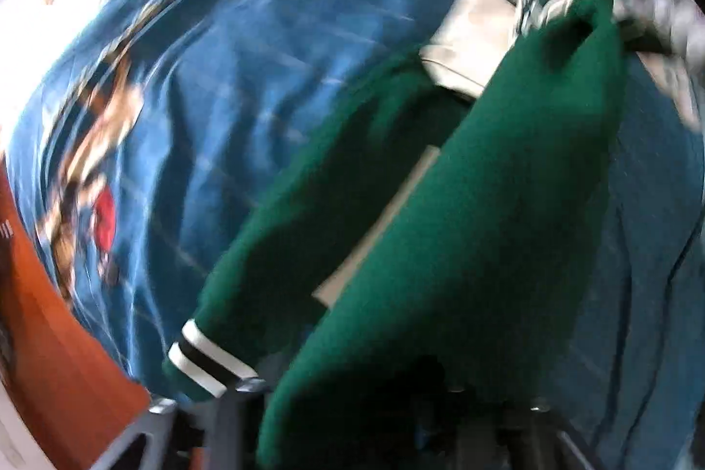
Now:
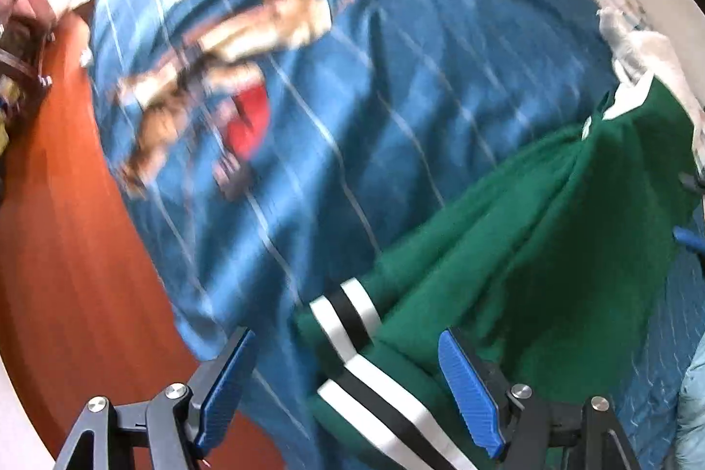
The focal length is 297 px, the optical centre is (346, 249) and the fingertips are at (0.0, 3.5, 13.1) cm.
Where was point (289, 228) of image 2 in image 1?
[140, 294]
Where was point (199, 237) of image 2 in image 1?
[107, 320]
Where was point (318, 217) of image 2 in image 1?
[151, 278]
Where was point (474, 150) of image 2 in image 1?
[281, 143]
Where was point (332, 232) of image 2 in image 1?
[170, 282]
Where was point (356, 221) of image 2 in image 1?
[183, 264]
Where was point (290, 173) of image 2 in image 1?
[135, 249]
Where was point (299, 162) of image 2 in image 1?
[137, 238]
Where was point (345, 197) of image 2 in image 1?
[171, 250]
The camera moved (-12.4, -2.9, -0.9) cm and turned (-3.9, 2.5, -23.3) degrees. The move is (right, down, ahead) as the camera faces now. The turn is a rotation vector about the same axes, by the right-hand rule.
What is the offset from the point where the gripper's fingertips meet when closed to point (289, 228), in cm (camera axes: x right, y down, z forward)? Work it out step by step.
Same point in image 1: (140, 294)
Lens distortion: too large to triangulate
Depth by eye: about 19.5 cm
Right of the camera = (x - centre x) * depth / focal length = (289 - 346) * 19.5 / 297 = -3.7 cm
Down from the camera = (y - centre y) * depth / focal length = (228 - 249) * 19.5 / 297 = -1.4 cm
From the fingertips = (right, down, depth) - fingertips = (-3.7, -1.4, 19.5) - (0.0, 3.5, 13.1) = (-3.7, -4.9, 6.4) cm
Between the fingers? no
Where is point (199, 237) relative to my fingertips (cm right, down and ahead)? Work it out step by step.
Same point in image 1: (107, 320)
Lens distortion: too large to triangulate
Depth by eye: about 20.6 cm
Right of the camera: about -11.1 cm
Down from the camera: about -0.9 cm
From the fingertips = (right, down, depth) - fingertips = (-11.1, -0.9, 20.6) - (0.0, 3.5, 13.1) = (-11.1, -4.4, 7.5) cm
Between the fingers? no
